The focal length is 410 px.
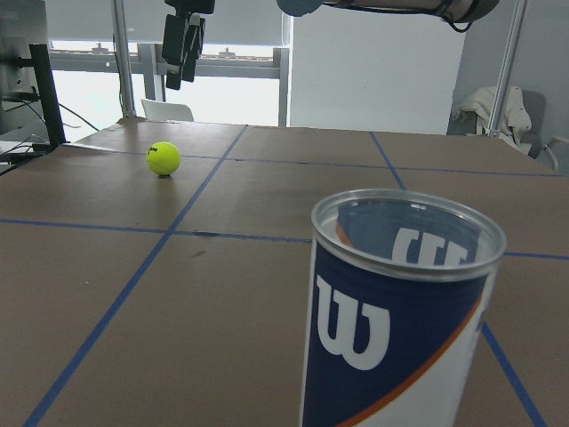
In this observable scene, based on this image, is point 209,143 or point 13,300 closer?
point 13,300

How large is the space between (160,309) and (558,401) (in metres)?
0.391

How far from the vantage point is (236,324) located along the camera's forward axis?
0.433 metres

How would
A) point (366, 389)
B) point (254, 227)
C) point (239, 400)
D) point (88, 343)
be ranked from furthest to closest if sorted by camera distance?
point (254, 227)
point (88, 343)
point (239, 400)
point (366, 389)

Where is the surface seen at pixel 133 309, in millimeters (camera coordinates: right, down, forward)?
(-164, 102, 448)

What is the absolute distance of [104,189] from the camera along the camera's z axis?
2.502ft

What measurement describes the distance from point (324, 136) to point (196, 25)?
26.29 inches

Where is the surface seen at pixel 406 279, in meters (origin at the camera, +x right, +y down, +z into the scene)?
(0.040, 0.021, 0.136)

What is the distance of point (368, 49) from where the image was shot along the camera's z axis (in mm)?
2272

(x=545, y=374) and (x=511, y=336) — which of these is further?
(x=511, y=336)

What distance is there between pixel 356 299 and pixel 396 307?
0.014 m

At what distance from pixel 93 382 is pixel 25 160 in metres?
0.954

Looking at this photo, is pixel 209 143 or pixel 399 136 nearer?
pixel 209 143

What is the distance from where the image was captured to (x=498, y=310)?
477 millimetres

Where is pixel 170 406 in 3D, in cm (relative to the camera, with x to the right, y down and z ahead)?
(-9.3, 15.5, 33.6)

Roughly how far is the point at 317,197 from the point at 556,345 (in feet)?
1.471

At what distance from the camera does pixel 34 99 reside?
111.2 cm

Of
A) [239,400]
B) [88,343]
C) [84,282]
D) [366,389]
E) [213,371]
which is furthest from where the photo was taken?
[84,282]

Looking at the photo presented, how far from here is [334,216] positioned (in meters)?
0.185

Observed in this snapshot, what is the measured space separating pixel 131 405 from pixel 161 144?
1.948 ft

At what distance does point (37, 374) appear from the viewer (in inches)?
14.16

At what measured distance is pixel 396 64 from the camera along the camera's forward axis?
2297 mm

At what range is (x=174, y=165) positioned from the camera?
0.840 meters
